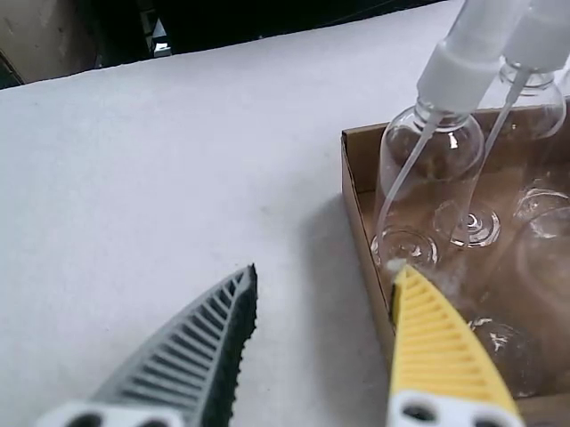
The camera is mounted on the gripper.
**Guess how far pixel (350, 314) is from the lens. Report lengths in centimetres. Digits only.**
21.3

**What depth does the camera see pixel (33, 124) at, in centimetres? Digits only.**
35.8

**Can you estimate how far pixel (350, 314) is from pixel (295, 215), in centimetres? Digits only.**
7.6

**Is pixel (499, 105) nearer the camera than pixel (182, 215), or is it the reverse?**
pixel (499, 105)

